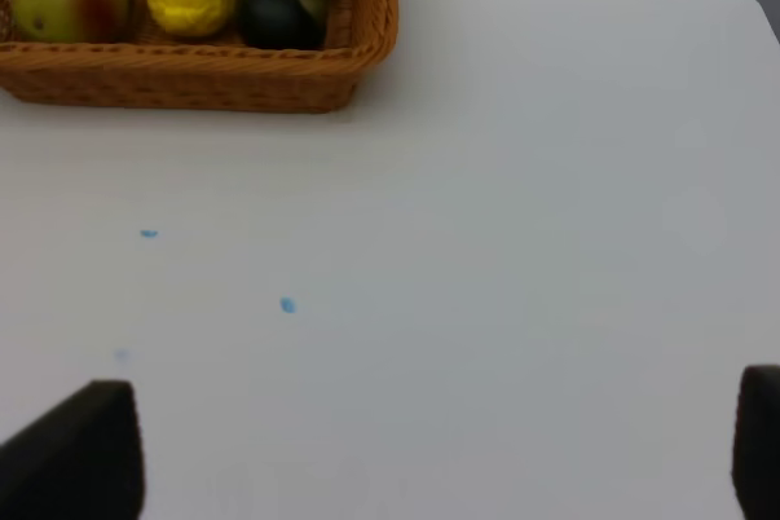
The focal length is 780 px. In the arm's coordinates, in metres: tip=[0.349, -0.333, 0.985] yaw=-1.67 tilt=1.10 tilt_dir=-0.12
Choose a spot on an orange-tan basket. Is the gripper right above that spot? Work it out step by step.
Orange-tan basket: pixel (153, 70)
Spot straight below the gripper: below the image
Offset right in the image: about -0.157 m
Offset up in the image: about 0.329 m
Image right, in the arm's axes = (cos(yaw), sin(yaw)) = (cos(-1.67), sin(-1.67)) = (-0.099, -0.995)
Image up, in the arm's axes = (-sin(yaw), cos(yaw)) = (0.995, -0.099)
Move = offset right * image right + offset up * image up = -0.157 * (-0.099, -0.995) + 0.329 * (0.995, -0.099) = (0.343, 0.124) m
Target = tip + move = (0.349, -0.333) + (0.343, 0.124) = (0.692, -0.209) m
Distance to move = sqrt(0.343^2 + 0.124^2) = 0.365 m
Lined up (within 0.02 m)? 0.365 >= 0.02, so no
